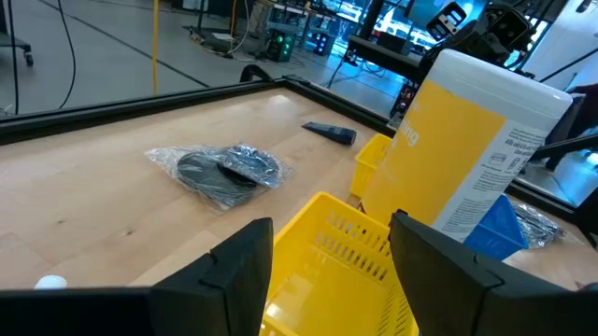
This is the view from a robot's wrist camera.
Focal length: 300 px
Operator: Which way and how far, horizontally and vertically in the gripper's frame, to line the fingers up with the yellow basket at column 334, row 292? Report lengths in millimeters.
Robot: 19 mm right, then 139 mm down
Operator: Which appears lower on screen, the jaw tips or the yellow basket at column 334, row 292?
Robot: the yellow basket at column 334, row 292
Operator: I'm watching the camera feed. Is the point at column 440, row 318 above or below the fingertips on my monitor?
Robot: below
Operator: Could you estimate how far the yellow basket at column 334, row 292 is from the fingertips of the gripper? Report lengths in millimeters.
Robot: approximately 185 mm
